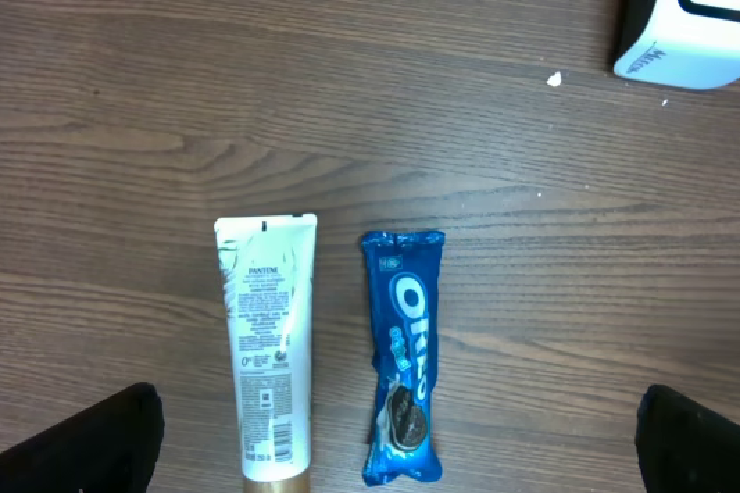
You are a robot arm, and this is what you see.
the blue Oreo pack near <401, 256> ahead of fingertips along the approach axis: 22.3 centimetres
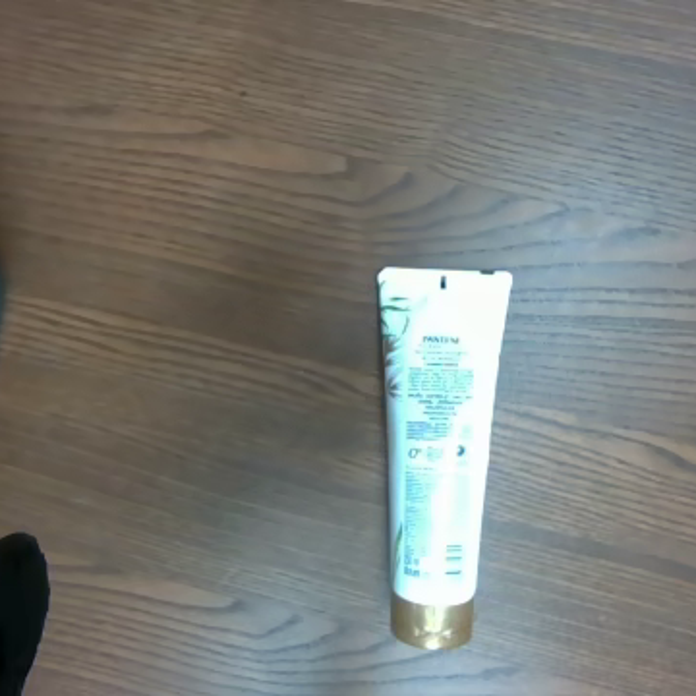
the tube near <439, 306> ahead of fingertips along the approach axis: 26.8 centimetres
